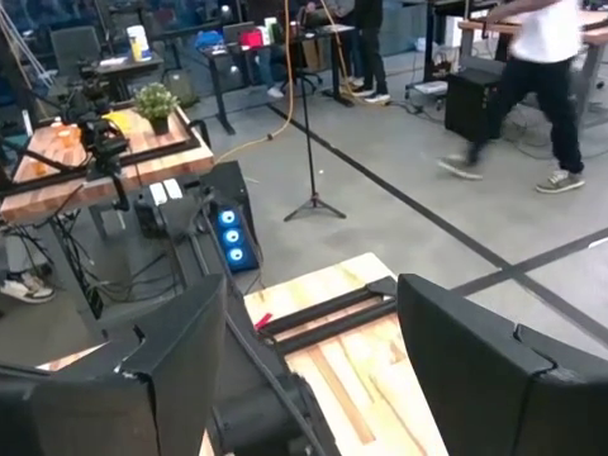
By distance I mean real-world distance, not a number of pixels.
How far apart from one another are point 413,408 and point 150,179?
1174mm

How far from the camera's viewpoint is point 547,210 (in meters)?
2.56

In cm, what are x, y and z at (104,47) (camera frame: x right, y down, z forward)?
(-156.1, -141.1, 311.9)

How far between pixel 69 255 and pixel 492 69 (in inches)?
132.00

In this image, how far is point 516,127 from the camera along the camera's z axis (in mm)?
3532

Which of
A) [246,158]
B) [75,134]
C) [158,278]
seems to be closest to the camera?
[75,134]

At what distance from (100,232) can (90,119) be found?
4.093 feet

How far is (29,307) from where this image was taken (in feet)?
7.16

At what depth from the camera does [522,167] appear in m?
3.04

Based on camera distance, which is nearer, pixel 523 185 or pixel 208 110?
pixel 523 185

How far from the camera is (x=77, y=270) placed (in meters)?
1.64

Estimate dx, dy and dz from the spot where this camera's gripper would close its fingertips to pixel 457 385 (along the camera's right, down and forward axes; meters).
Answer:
(0.025, 0.012, -0.030)

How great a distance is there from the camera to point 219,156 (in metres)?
3.76

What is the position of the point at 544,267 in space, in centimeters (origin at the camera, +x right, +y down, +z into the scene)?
(121.4, 20.3, 215.5)

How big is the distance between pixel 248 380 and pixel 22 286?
98.26 inches

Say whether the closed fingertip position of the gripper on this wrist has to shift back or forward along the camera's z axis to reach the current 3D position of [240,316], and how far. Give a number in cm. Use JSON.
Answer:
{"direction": "forward", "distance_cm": 20.1}

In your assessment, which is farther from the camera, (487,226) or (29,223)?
(487,226)

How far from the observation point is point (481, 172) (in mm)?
3031

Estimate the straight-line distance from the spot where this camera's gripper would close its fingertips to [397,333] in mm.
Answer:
698

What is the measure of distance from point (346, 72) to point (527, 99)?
2065 mm

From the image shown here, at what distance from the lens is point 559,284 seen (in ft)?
6.74

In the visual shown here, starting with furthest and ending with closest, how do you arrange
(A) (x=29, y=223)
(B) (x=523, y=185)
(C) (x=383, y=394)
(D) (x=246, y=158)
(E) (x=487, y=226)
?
(D) (x=246, y=158)
(B) (x=523, y=185)
(E) (x=487, y=226)
(A) (x=29, y=223)
(C) (x=383, y=394)

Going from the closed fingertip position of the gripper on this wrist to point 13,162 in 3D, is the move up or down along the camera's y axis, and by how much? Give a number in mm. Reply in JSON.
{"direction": "up", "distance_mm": 293}

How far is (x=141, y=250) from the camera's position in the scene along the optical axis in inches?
93.10

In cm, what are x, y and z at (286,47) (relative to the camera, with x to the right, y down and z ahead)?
(-16.5, -169.0, 385.2)

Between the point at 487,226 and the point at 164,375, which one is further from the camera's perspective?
the point at 487,226

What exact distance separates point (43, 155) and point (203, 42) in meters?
2.62
